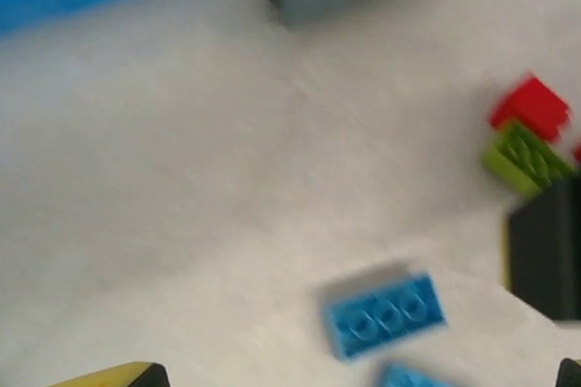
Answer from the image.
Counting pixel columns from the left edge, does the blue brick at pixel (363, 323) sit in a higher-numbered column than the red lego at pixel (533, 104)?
no
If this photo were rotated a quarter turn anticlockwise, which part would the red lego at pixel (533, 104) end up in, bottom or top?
top
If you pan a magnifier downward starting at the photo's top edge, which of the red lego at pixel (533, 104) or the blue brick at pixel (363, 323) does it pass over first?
the red lego
